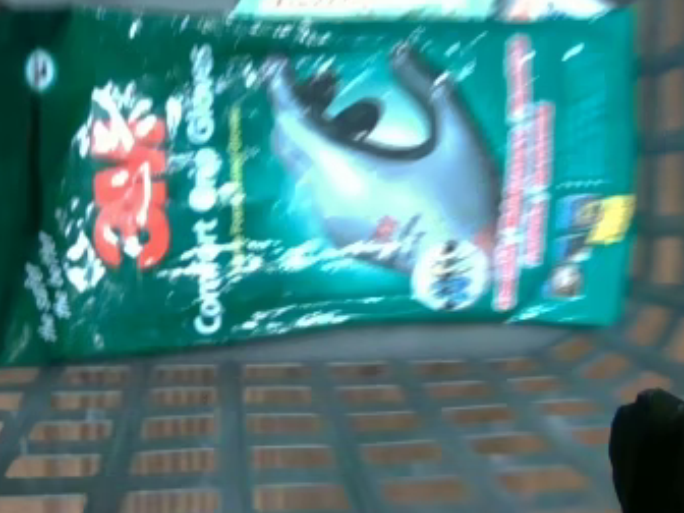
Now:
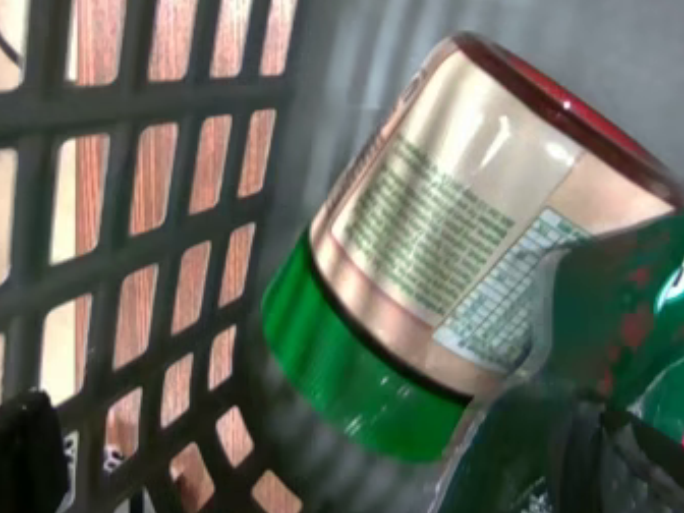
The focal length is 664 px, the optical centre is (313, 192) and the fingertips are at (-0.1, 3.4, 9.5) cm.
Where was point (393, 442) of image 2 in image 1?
out of view
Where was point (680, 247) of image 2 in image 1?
[25, 37]
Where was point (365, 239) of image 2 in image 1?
out of view
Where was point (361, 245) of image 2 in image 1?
out of view
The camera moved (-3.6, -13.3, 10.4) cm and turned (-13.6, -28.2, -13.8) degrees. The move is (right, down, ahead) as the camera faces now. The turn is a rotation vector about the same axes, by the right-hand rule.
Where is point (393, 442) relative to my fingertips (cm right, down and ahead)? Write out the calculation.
Same point in image 1: out of view, so can't triangulate
Depth ~ 15.0 cm
Right of the camera = (x - centre x) * depth / focal length = (393 - 313) * 15.0 / 664 = 1.8 cm
Down from the camera = (y - centre y) * depth / focal length = (442 - 192) * 15.0 / 664 = 5.6 cm
Offset = (right, down, depth) - fingertips = (1.8, 5.6, 15.0) - (-0.1, 3.4, 9.5) = (1.9, 2.2, 5.5) cm
Between the fingers? no
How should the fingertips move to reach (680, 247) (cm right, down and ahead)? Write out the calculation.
Same point in image 1: (25, 37)
Lens distortion: small
Corrected for the turn = (25, 37) rotated by (13.6, 28.2, 13.8) degrees = (422, -154)
Shift in y = -154 - 247 = -401 px
Pixels from centre = -154 - 192 = -346 px
Depth = (focal length * move down - pixels from centre * move ahead) / shift = (664 * (-13.3) - (-346) * 10.4) / (-401) = (-8831.2 - (-3598.4)) / (-401) = -5232.8 / (-401) = 13.0 cm
Right of the camera = (x - centre x) * depth / focal length = (680 - 313) * 13.0 / 664 = 7.2 cm
Down from the camera = (y - centre y) * depth / focal length = (247 - 192) * 13.0 / 664 = 1.1 cm
Offset = (right, down, depth) - fingertips = (7.2, 1.1, 13.0) - (-0.1, 3.4, 9.5) = (7.3, -2.3, 3.5) cm
Between the fingers? no
